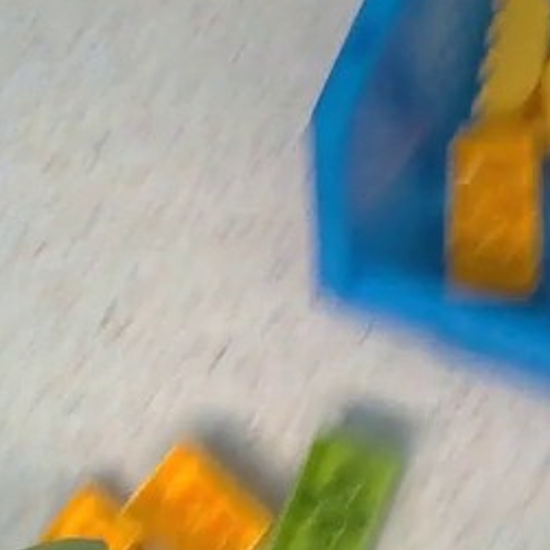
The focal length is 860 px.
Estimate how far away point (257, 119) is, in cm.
38.0
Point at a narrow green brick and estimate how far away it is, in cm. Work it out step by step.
Position in the image: (334, 516)
Opposite edges: (285, 508), (373, 541)
Size in the image = sqrt((373 - 285)^2 + (541 - 508)^2) = 94 px
Actual size: about 3.4 cm
Distance from the camera = focal length * actual size / size in the image = 860 * 3.4 / 94 = 31.1 cm
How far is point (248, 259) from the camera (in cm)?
36.0
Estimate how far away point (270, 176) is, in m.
0.370
